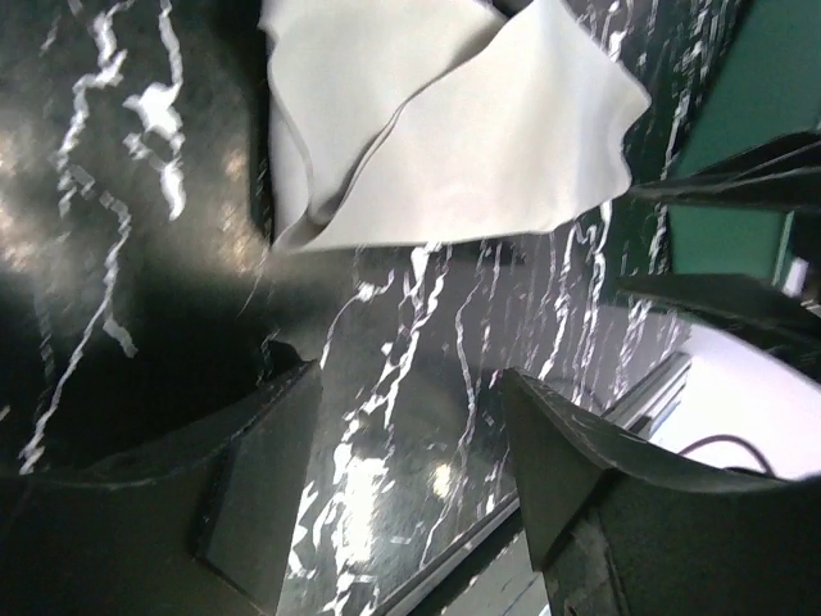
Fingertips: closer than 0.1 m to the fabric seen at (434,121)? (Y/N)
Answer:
Y
